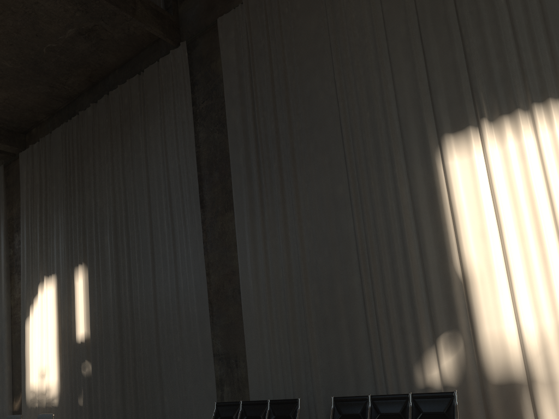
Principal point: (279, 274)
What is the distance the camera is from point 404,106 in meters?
7.48

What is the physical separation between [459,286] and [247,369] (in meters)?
4.31

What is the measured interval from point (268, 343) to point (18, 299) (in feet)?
32.9

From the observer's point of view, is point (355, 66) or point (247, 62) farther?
point (247, 62)

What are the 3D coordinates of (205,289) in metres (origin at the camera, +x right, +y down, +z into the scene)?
(-1.52, 0.31, 9.85)

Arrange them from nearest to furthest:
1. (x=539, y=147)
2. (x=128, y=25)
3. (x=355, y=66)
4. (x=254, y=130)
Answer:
(x=539, y=147)
(x=355, y=66)
(x=254, y=130)
(x=128, y=25)

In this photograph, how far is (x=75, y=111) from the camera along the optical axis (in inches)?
538

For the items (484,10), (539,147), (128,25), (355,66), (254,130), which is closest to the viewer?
(539,147)

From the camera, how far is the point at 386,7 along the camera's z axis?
7818 millimetres

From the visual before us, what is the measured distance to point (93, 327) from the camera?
12022mm

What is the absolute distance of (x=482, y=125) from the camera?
265 inches

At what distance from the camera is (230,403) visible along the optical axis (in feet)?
26.9

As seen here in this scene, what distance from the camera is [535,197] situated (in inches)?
248

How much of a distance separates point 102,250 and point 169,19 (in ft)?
18.6

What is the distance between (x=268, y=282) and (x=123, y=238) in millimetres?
4645

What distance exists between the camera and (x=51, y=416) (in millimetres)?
6957

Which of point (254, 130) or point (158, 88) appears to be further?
point (158, 88)

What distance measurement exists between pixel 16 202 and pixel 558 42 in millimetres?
15207

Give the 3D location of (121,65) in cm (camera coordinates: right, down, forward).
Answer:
(-411, -543, 1248)

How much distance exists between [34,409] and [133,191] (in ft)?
23.0

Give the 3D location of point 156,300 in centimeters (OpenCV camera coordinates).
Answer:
(-273, 59, 1070)

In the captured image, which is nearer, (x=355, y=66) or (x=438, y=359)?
(x=438, y=359)

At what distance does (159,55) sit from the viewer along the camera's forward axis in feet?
38.0
